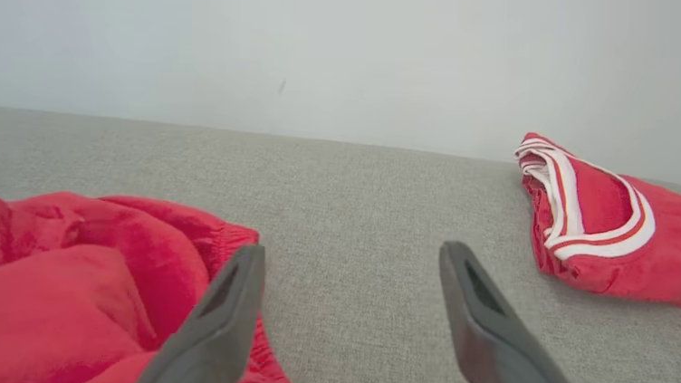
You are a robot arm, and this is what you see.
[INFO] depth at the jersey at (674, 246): 243 mm
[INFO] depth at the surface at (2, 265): 170 mm
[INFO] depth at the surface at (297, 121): 603 mm
